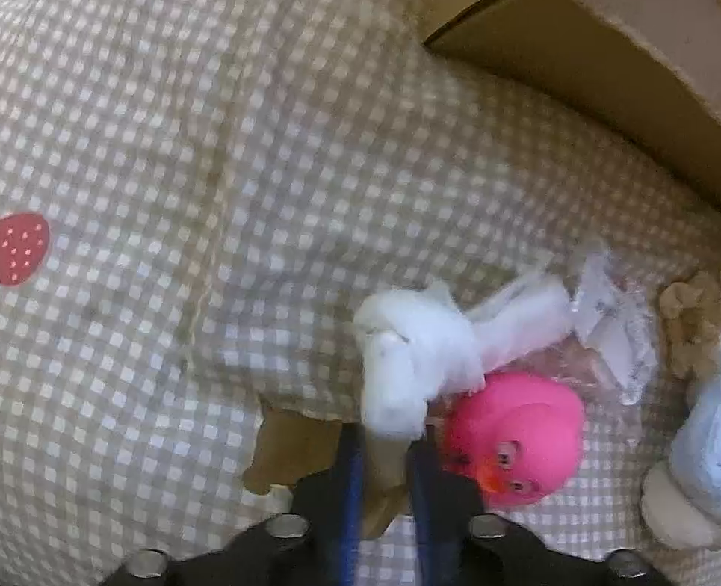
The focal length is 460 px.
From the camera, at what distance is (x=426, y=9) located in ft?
0.493

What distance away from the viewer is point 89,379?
0.113 metres

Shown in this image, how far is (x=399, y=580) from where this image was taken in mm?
122

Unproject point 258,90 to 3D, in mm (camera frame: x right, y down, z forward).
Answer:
(-30, -59, 123)

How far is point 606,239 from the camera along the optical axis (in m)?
0.154

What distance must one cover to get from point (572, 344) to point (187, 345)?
124 mm

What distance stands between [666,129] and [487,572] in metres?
0.135

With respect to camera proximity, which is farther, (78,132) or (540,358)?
(540,358)

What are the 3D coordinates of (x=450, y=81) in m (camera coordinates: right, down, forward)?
(0.029, -0.070, 0.138)

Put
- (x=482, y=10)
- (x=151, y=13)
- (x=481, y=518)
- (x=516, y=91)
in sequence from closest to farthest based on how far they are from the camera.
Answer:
(x=481, y=518)
(x=482, y=10)
(x=151, y=13)
(x=516, y=91)

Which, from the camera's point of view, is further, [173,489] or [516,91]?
[516,91]

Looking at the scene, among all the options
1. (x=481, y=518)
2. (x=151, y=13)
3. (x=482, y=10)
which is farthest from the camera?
(x=151, y=13)

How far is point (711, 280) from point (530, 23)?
140 mm

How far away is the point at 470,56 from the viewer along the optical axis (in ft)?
0.450

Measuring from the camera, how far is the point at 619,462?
15.7 cm

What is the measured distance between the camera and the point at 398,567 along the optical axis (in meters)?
0.122

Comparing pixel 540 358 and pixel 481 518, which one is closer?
pixel 481 518

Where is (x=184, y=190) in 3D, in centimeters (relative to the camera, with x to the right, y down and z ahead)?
(-5.2, -3.0, 12.6)

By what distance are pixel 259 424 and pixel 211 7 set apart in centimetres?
13.3

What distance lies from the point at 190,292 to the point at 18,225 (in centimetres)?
6.2

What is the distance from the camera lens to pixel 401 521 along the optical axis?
12.6cm

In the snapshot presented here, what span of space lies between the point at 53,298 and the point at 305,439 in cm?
8.6

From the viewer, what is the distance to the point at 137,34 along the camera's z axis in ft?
0.398
